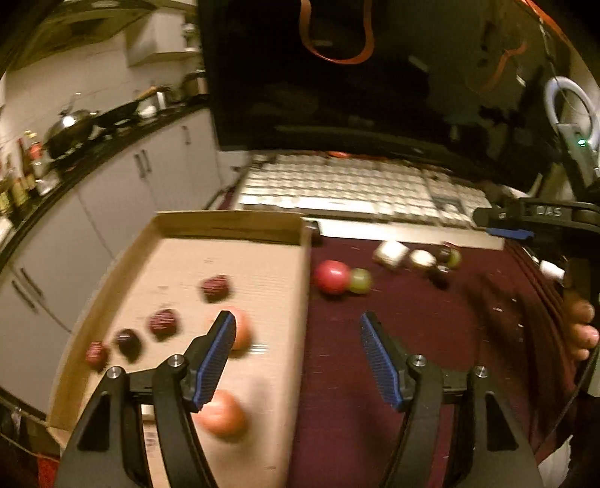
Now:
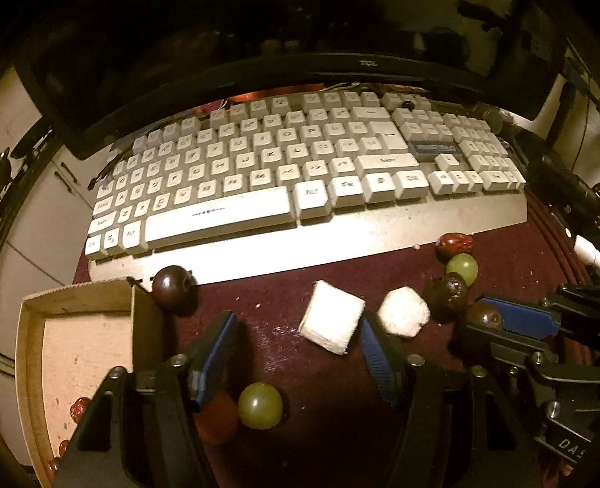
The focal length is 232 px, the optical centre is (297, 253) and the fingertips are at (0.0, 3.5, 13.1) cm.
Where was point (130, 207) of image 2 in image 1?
[280, 189]
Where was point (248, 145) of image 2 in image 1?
[353, 180]
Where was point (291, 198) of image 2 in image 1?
[374, 208]
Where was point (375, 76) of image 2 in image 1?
[418, 158]
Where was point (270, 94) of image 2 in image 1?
[357, 156]
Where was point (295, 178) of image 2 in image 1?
[376, 200]
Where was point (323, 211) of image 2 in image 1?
[388, 217]
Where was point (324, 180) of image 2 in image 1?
[390, 204]
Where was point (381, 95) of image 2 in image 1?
[421, 170]
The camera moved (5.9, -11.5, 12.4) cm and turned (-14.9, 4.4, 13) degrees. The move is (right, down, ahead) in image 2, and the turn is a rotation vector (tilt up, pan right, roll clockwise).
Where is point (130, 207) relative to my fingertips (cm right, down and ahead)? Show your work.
In image 1: (280, 189)
Lens distortion: too large to triangulate
Depth by eye ≈ 14.3 cm
Right of the camera ≈ -13.0 cm
Down from the camera ≈ -3.6 cm
From the fingertips = (right, down, depth) − fingertips = (-13.0, -3.6, 14.3) − (0.0, 3.5, 13.1) = (-13.0, -7.1, 1.2) cm
If I closed now, would that point be between the fingertips? no
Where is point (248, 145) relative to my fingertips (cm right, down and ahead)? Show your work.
In image 1: (353, 180)
Lens distortion: too large to triangulate
Depth by eye ≈ 15.6 cm
Right of the camera ≈ -3.7 cm
Down from the camera ≈ -8.0 cm
From the fingertips = (right, down, depth) − fingertips = (-3.7, -8.0, 15.6) − (0.0, 3.5, 13.1) = (-3.7, -11.5, 2.5) cm
If I closed now, would that point be between the fingertips? no
